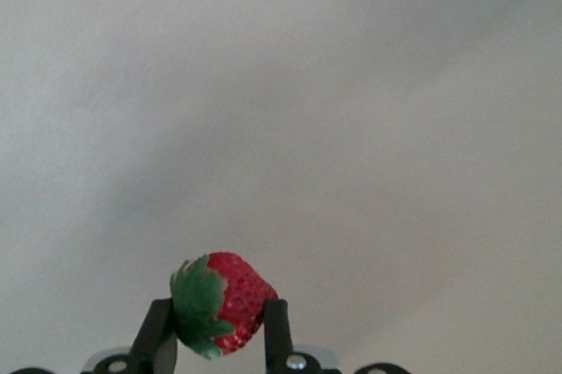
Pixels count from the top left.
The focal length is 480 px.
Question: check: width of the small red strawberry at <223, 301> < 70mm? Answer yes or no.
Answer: yes

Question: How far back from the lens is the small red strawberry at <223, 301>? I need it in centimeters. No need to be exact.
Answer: 14

